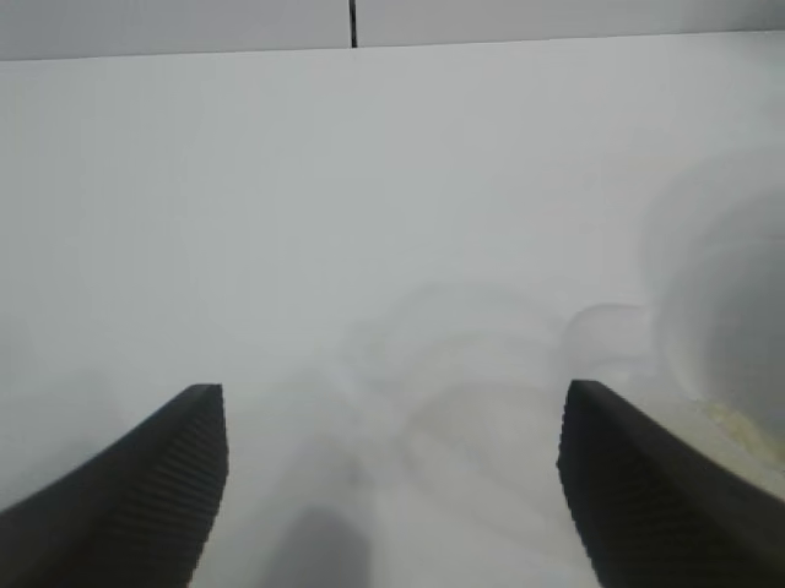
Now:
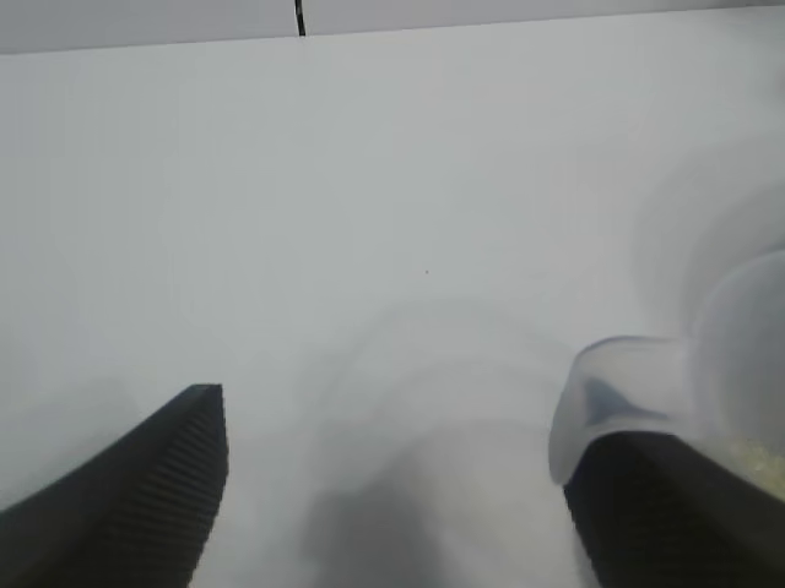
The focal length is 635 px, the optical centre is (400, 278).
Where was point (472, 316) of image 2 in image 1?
[492, 295]
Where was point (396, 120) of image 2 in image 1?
[432, 126]
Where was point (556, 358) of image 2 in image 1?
[561, 332]
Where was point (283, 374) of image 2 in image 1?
[332, 333]
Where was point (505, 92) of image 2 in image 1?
[530, 105]
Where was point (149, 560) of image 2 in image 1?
on the gripper
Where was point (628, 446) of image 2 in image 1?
on the gripper
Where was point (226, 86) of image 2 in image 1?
[283, 90]
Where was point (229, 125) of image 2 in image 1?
[286, 125]
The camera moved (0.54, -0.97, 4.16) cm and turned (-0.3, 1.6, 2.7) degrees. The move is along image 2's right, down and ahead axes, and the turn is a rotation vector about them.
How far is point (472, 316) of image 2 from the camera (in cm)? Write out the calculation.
Same point in image 1: (492, 295)
Lens distortion: small
Corrected for the turn = (492, 295) rotated by (0.3, -1.6, -2.7) degrees = (475, 288)
Parallax in y = 288 - 316 = -28 px
Pixels from centre = 288 - 278 = 10 px
Depth = (focal length * move down - pixels from centre * move ahead) / parallax = (635 * (-0.97) - 10 * 4.16) / (-28) = (-615.95 - 41.6) / (-28) = -657.55 / (-28) = 23.5 cm
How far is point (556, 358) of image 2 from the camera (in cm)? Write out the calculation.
Same point in image 1: (561, 332)
Lens distortion: small
Corrected for the turn = (561, 332) rotated by (0.3, -1.6, -2.7) degrees = (544, 321)
Parallax in y = 321 - 358 = -37 px
Pixels from centre = 321 - 278 = 43 px
Depth = (focal length * move down - pixels from centre * move ahead) / parallax = (635 * (-0.97) - 43 * 4.16) / (-37) = (-615.95 - 178.88) / (-37) = -794.83 / (-37) = 21.5 cm
